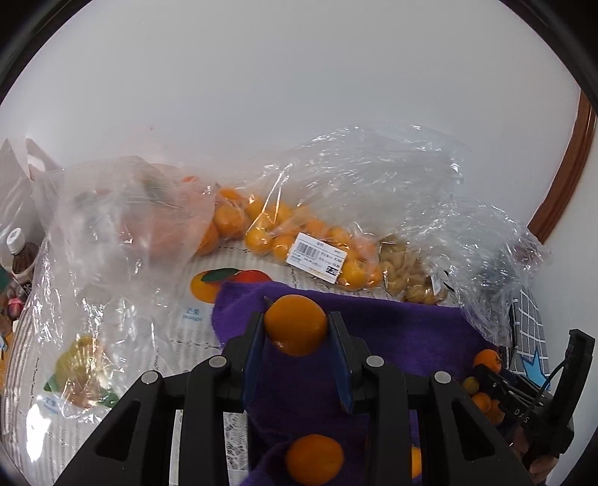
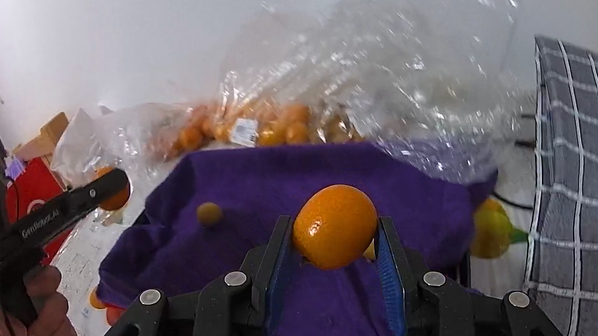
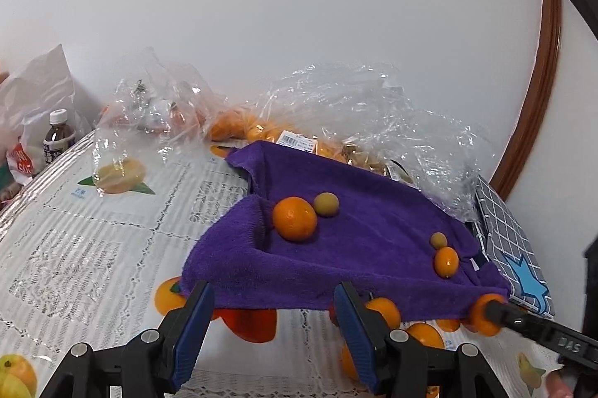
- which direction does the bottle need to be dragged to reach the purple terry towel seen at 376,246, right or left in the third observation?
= right
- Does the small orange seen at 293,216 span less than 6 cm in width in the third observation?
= yes
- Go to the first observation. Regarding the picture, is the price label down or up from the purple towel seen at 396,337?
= up
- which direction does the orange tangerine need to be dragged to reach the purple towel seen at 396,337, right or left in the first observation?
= right
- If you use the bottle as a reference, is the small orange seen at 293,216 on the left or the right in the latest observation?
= right
